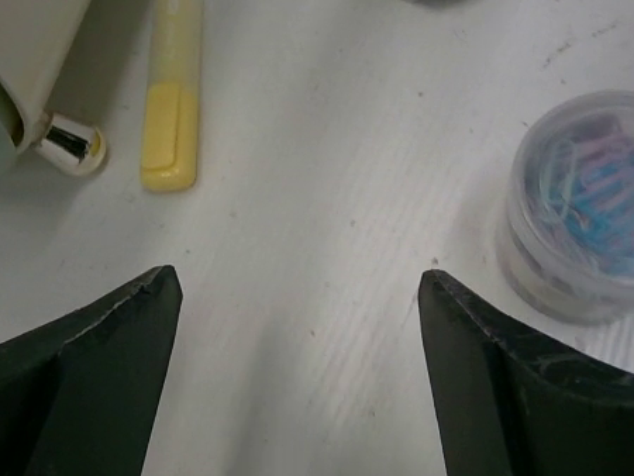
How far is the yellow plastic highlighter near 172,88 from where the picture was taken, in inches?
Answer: 9.3 in
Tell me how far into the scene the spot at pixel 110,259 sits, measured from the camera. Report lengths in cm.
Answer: 23.2 cm
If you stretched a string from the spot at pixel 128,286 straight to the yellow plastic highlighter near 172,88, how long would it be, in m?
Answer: 0.133 m
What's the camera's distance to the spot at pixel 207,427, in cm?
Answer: 20.3 cm
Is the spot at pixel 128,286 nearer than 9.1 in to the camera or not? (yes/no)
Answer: yes
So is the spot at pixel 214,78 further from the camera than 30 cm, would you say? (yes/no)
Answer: no
